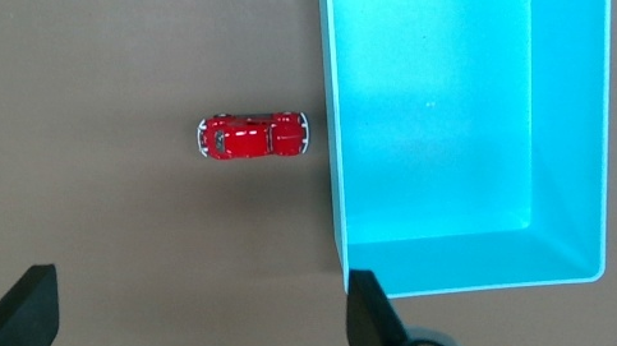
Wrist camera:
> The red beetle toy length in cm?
It's about 11.0 centimetres long.
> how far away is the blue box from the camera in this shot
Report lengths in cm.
Its depth is about 47.7 centimetres.
